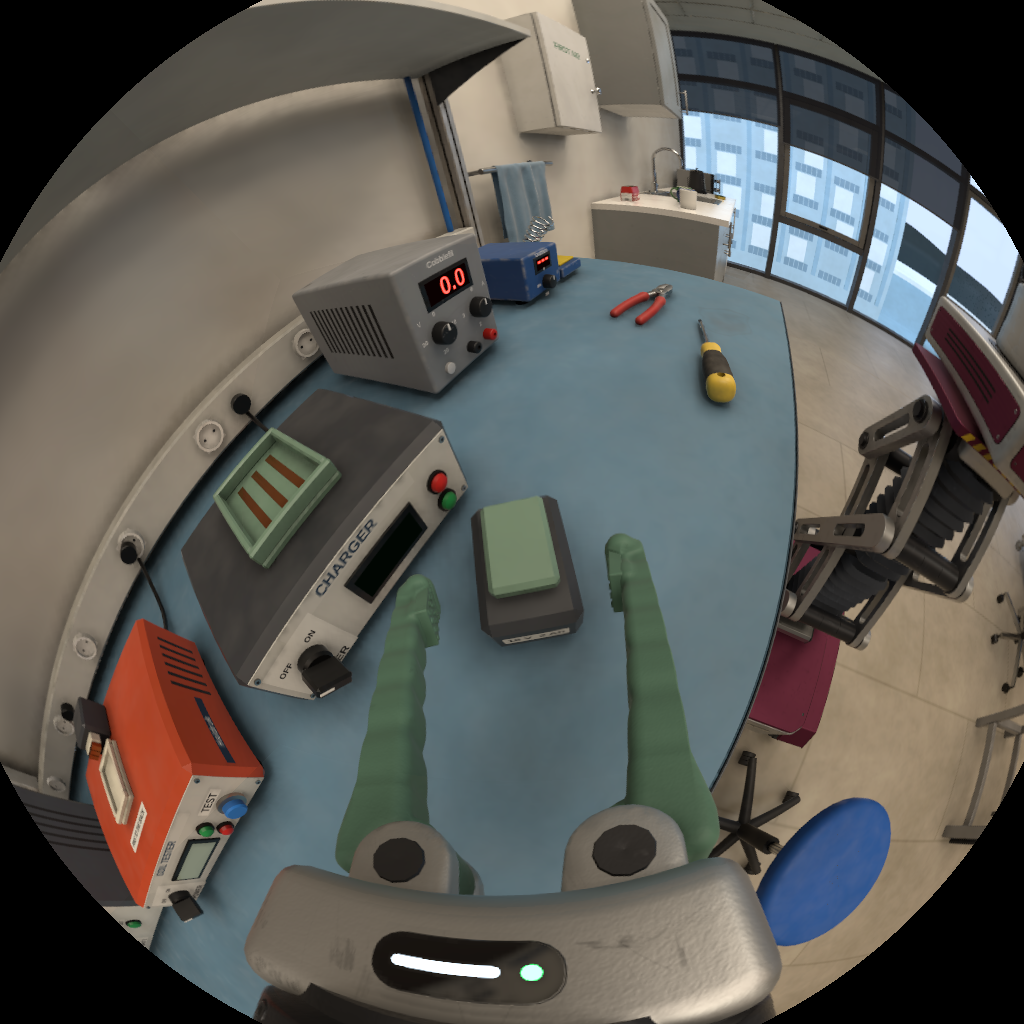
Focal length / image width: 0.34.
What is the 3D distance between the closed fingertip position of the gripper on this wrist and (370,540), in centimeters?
9.9

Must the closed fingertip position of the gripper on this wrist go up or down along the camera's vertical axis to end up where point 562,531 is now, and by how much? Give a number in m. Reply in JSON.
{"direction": "up", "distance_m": 0.021}

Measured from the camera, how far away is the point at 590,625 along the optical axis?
0.21 meters

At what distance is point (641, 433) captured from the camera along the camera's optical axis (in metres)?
0.29

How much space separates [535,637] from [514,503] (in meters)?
0.08

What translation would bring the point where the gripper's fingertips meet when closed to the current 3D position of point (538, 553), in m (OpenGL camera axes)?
(0.011, 0.010, -0.020)

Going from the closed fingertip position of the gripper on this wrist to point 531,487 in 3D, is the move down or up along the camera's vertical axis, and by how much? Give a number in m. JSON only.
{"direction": "up", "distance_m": 0.053}

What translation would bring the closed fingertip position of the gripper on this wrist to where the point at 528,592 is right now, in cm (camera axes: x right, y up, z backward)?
(0.5, -1.2, -1.8)

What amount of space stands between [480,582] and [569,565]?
0.178ft

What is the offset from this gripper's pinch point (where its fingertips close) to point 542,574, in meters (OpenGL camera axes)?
(0.012, -0.001, -0.013)

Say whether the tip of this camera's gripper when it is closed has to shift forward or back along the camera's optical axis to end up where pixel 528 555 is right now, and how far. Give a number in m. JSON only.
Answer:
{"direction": "forward", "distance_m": 0.021}

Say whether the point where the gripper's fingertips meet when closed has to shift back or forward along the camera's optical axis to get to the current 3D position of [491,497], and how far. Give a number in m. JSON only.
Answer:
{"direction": "forward", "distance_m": 0.113}

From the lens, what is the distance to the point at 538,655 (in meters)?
0.21

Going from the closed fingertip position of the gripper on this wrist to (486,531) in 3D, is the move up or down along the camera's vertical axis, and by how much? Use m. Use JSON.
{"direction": "up", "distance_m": 0.022}

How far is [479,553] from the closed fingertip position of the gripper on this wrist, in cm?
4.9

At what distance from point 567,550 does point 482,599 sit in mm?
59

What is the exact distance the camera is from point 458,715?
0.19 m

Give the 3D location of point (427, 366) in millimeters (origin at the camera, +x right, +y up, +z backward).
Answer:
(-89, 152, -330)

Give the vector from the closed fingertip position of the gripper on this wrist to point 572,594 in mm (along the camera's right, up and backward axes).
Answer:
(30, -13, -17)

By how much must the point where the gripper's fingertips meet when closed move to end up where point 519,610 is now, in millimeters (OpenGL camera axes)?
(0, -22, -16)
